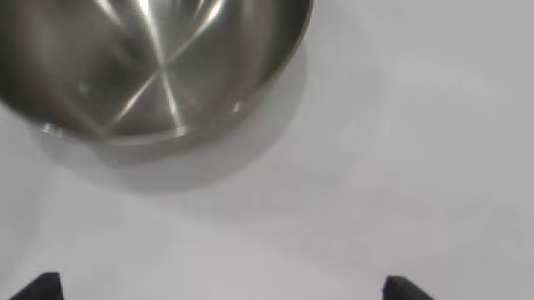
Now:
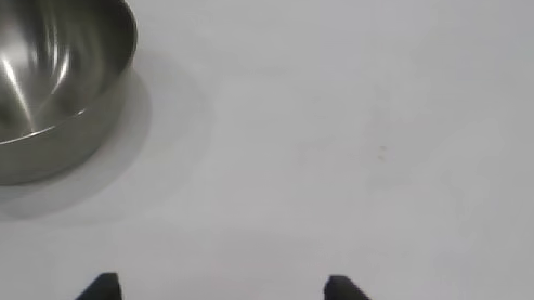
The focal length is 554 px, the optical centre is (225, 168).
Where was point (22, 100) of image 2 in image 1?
[155, 36]
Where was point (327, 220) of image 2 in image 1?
[492, 288]
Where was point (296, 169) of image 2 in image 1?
[468, 203]
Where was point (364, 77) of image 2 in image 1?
out of view
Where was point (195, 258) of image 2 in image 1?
[317, 296]
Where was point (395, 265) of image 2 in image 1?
out of view
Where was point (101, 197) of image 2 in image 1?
[224, 185]
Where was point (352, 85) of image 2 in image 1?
out of view
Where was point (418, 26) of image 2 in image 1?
out of view
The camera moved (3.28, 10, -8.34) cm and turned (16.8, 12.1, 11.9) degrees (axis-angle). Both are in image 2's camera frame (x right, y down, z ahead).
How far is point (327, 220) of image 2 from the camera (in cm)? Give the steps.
In image 1: (492, 288)
Lens distortion: small
Without the rotation = (492, 288) rotated by (-16.8, -12.1, -11.9) degrees = (413, 406)
Disparity in y = 406 - 220 = 186 px
Pixels from centre = 406 - 168 = 238 px
Depth = (focal length * move down - pixels from centre * move ahead) / disparity = (554 * 10 - 238 * (-8.34)) / 186 = (5540 - (-1984.92)) / 186 = 7524.92 / 186 = 40.5 cm
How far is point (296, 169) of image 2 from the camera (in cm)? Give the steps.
In image 1: (468, 203)
Lens distortion: small
Without the rotation = (468, 203) rotated by (-16.8, -12.1, -11.9) degrees = (365, 325)
Disparity in y = 325 - 169 = 156 px
Pixels from centre = 325 - 168 = 157 px
Depth = (focal length * move down - pixels from centre * move ahead) / disparity = (554 * 10 - 157 * (-8.34)) / 156 = (5540 - (-1309.38)) / 156 = 6849.38 / 156 = 43.9 cm
